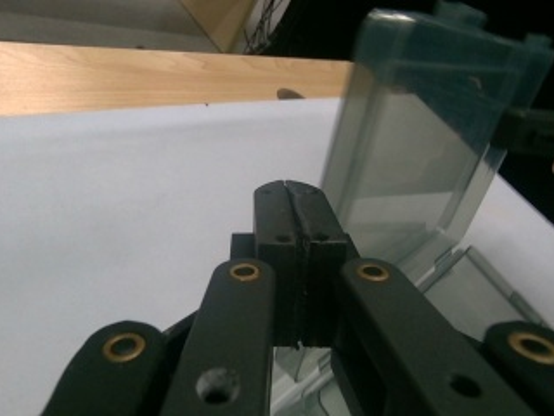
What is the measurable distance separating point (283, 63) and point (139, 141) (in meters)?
0.298

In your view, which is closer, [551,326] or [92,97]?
[92,97]

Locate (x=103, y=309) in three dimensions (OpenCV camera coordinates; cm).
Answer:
(-8.0, 4.6, 16.6)

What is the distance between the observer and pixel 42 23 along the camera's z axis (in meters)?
1.301

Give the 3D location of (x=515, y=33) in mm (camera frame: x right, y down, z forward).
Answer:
(546, -401, 909)

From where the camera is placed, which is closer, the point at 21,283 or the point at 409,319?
the point at 409,319

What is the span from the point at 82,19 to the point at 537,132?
5.450 ft

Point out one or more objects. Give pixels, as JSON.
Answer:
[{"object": "lid", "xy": [419, 156]}]

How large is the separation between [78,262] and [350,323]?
0.146m

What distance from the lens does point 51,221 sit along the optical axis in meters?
0.178

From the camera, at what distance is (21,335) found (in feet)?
0.468

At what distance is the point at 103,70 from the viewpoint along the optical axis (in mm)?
303

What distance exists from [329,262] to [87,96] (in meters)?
0.267

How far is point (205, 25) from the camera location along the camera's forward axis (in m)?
1.862

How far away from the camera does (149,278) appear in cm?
18.6

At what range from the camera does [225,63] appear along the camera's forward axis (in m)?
0.411

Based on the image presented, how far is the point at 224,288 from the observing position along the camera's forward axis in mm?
69

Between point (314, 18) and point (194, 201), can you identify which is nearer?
point (194, 201)
